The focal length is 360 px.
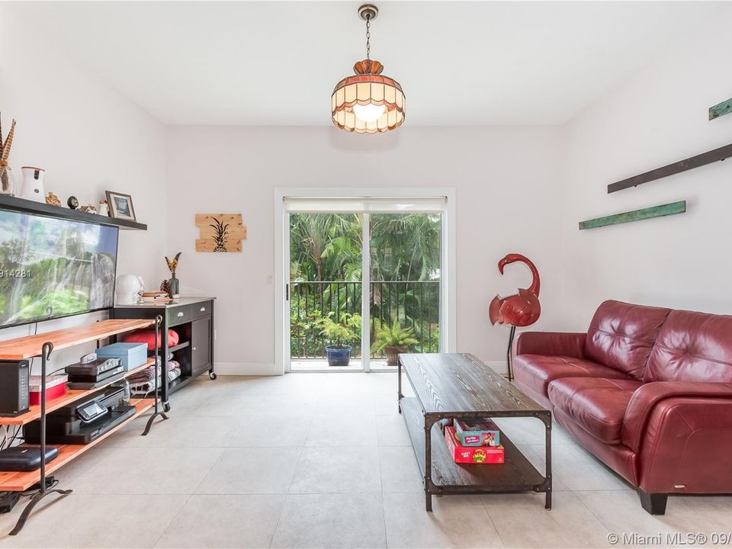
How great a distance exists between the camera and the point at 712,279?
7.59ft

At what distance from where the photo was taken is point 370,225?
4110 millimetres

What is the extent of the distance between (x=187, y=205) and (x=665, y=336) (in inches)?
171

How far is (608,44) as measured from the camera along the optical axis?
2.57 metres

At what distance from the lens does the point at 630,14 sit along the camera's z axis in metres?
2.27

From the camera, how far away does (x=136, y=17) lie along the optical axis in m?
2.26

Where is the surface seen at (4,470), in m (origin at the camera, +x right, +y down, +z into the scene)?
(-1.78, 0.96, 1.76)

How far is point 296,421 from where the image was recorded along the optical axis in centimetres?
277

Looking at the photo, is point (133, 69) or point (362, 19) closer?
point (362, 19)

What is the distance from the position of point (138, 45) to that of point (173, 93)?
69cm

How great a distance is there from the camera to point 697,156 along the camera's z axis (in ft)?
7.74

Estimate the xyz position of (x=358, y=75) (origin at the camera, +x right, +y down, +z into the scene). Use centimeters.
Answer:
(-4, -112, 202)

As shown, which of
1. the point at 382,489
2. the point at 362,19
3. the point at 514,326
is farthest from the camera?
the point at 514,326

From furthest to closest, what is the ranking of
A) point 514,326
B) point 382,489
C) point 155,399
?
point 514,326
point 155,399
point 382,489

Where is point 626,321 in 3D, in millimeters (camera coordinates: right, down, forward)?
(1920, 346, 2680)

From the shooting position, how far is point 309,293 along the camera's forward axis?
4.16m

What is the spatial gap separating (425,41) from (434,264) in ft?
7.49

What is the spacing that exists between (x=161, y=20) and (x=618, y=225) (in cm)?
382

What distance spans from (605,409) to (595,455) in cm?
33

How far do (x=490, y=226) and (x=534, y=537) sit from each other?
3034 millimetres

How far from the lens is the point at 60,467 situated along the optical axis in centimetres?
211

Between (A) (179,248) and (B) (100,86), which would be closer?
(B) (100,86)

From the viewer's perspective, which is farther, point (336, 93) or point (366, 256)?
point (366, 256)
